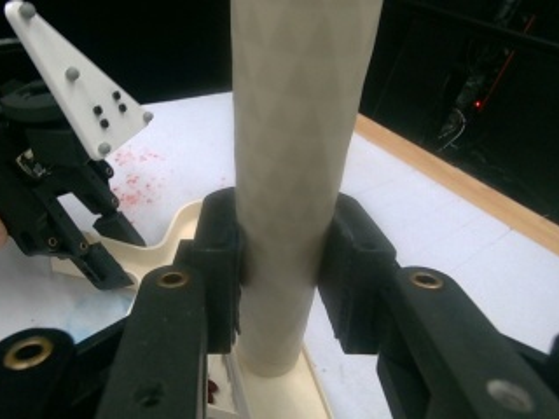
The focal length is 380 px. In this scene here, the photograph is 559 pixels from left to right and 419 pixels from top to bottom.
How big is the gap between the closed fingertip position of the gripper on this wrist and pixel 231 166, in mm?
300

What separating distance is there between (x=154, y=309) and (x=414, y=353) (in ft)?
0.14

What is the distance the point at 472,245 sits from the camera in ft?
1.24

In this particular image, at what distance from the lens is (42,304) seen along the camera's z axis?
23.5cm

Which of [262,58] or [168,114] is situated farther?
[168,114]

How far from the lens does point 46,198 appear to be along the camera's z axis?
0.665ft

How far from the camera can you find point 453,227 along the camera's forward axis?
0.39 m

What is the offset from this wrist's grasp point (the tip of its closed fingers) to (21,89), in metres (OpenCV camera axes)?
(-0.134, -0.069, 0.074)

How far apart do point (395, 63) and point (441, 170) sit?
103.1cm

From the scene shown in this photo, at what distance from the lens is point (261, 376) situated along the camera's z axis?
136mm

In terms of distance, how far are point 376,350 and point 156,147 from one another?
0.37m

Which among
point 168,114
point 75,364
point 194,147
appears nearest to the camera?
point 75,364

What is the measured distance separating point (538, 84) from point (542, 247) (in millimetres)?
1567

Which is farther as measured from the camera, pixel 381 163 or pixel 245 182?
pixel 381 163

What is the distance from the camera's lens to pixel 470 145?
1945 mm

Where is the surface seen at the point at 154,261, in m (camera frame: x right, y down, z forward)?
(-0.093, 0.038, 0.274)

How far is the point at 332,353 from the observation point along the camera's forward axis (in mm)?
253

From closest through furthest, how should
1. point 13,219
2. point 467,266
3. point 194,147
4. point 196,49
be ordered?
point 13,219
point 467,266
point 194,147
point 196,49

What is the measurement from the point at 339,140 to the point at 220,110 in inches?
17.96

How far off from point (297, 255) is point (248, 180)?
0.02m

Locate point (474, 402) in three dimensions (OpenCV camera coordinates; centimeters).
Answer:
(2.4, 2.4, 4.9)

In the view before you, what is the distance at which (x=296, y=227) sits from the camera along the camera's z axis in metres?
0.08

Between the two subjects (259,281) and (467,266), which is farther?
(467,266)

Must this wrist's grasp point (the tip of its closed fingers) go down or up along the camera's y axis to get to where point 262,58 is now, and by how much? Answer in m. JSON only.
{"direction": "up", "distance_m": 0.031}

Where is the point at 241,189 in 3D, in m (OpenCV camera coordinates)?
(-0.008, -0.004, 0.082)

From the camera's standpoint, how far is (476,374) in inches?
2.08

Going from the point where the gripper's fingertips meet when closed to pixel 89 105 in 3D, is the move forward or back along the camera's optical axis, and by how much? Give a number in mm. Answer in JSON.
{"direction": "forward", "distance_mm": 58}
